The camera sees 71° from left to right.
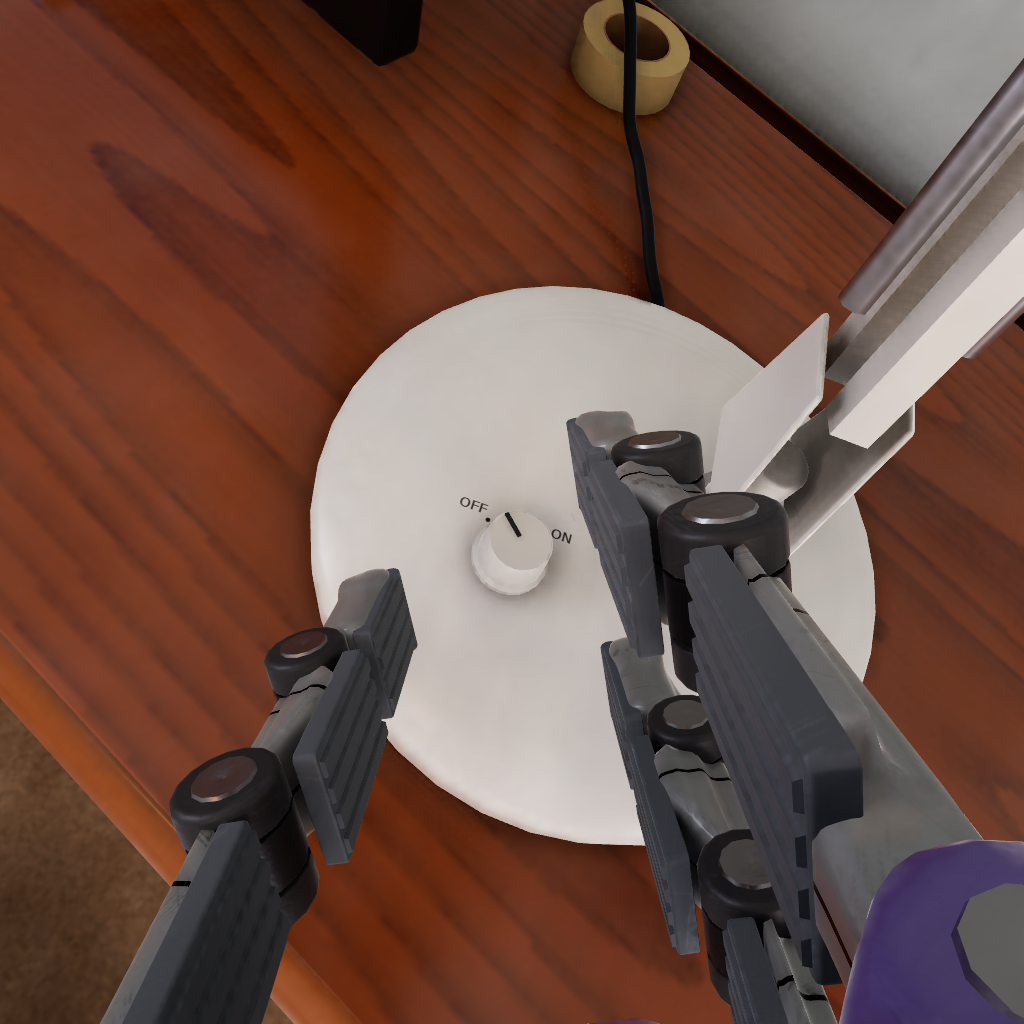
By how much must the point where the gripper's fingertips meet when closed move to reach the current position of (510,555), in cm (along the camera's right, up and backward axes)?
(0.3, 1.2, -6.6)

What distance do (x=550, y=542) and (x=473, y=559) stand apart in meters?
0.025

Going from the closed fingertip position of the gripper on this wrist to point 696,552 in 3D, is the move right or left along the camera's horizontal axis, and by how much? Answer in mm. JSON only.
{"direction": "right", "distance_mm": 23}

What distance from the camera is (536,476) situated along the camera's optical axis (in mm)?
242

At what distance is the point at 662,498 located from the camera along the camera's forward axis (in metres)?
0.096

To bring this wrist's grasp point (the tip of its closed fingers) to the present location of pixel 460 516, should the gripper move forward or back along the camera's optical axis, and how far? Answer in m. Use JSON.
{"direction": "forward", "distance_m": 0.086}

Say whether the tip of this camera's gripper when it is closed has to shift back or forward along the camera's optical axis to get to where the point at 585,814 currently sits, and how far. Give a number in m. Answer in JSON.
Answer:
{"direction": "forward", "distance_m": 0.065}

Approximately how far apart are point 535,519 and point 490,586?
2.5 centimetres

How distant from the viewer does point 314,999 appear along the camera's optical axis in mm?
203

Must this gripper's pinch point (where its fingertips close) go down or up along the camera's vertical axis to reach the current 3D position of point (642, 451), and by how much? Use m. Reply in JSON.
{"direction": "up", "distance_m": 0.035}

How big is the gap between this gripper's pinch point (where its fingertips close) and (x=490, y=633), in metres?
0.075

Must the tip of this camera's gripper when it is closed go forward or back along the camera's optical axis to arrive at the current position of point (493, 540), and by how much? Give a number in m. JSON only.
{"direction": "forward", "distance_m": 0.066}

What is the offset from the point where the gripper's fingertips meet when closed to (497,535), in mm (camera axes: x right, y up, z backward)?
(-1, 18, -67)

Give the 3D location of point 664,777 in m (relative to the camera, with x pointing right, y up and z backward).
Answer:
(0.026, -0.045, -0.122)

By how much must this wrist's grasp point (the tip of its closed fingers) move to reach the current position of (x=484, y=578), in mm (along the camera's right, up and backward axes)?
(-5, 4, -74)

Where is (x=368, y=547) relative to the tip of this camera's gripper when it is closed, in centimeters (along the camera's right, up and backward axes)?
(-4.1, 1.4, -7.7)

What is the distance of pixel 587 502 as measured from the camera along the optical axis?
5.20 inches

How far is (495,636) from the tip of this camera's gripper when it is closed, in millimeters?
75

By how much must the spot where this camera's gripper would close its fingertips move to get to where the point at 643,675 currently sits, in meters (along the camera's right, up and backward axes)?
(0.031, -0.010, -0.006)

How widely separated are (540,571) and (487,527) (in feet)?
0.077
